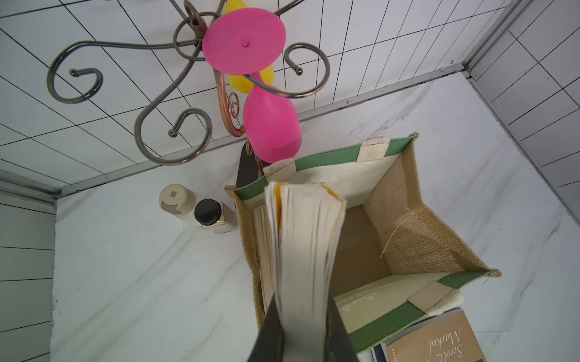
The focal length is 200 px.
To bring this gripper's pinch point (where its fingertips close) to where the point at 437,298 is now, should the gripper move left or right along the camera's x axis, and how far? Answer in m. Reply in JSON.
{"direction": "right", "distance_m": 0.132}

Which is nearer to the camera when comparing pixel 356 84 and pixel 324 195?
pixel 324 195

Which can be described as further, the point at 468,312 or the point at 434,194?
the point at 434,194

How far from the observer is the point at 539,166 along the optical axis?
544 millimetres

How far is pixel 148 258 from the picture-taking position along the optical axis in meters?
0.42

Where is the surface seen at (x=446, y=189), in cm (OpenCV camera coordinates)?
(34.5, 1.8, 48.2)

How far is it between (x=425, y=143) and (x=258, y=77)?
493 millimetres

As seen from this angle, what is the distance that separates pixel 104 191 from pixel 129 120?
190mm

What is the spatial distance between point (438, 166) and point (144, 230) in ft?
2.28

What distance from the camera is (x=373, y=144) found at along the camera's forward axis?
9.87 inches

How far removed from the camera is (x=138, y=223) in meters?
0.45

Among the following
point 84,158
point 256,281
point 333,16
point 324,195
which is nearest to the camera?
point 324,195

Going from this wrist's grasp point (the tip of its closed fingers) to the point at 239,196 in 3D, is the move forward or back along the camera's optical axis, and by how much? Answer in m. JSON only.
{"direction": "forward", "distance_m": 0.142}

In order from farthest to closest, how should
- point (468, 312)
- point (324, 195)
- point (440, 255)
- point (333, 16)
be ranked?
point (468, 312) > point (333, 16) > point (440, 255) > point (324, 195)

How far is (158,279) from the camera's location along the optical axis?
0.41 m

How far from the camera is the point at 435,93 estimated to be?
575mm

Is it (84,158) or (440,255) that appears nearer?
(440,255)

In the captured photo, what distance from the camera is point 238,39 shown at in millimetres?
180

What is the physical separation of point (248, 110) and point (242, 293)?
0.33 m

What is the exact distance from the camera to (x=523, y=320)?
0.40m

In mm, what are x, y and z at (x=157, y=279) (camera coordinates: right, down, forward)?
(-287, 184, 410)

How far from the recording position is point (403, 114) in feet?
1.80

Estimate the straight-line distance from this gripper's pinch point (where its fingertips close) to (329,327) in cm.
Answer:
2.7

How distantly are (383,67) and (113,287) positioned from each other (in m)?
0.76

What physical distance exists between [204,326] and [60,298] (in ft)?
0.95

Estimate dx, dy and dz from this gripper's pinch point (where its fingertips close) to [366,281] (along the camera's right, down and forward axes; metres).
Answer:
(0.132, 0.135, 0.311)

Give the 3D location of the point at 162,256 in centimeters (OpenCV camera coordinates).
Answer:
(-28.7, 14.6, 42.4)
